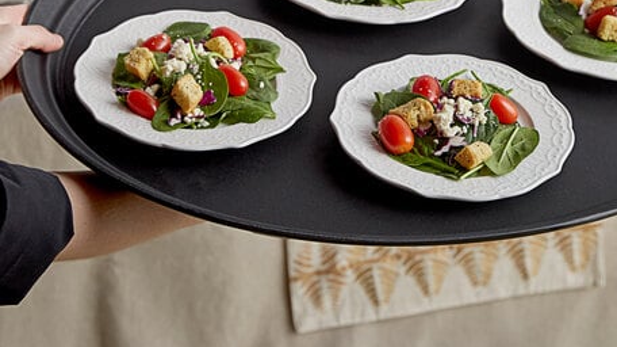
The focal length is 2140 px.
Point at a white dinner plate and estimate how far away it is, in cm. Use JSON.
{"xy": [444, 187], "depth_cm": 174.5}
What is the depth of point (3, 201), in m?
1.787
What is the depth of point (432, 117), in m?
1.785
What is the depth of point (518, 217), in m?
1.738
